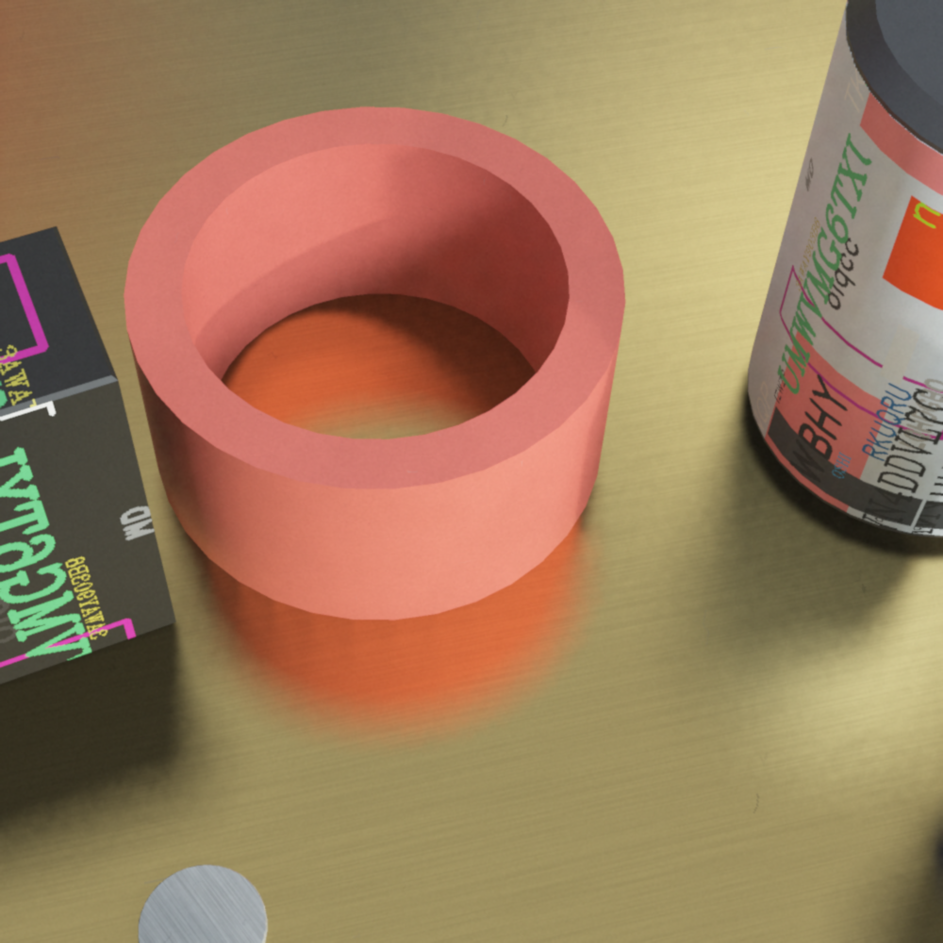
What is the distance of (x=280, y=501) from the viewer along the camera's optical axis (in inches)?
12.03

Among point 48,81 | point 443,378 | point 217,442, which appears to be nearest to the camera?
point 217,442

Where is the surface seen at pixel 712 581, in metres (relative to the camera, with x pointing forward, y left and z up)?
(0.344, -0.050, -0.023)

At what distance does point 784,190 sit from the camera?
40.8 cm

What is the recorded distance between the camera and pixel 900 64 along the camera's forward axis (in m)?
0.273

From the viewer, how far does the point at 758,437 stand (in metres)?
0.366

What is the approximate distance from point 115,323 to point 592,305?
0.390ft

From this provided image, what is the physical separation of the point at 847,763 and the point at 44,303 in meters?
0.174

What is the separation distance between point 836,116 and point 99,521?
14.9cm

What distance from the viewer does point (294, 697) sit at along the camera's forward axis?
1.071ft

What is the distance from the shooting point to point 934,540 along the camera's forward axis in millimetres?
352

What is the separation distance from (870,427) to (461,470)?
8.5 centimetres

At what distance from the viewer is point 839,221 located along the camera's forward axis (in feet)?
0.983

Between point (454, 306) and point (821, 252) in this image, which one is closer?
point (821, 252)

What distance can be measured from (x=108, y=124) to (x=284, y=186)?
88mm

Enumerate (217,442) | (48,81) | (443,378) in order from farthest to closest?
(48,81), (443,378), (217,442)

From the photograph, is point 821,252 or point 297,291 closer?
point 821,252

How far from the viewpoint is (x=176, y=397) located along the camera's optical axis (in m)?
0.307

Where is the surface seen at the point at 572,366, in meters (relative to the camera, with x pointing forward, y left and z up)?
(0.314, -0.019, 0.020)

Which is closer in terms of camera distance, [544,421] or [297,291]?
[544,421]

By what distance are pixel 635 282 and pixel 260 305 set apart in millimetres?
88

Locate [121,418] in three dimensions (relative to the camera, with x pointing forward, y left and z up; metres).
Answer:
(0.276, 0.058, 0.009)

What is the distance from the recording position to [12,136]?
0.411 meters
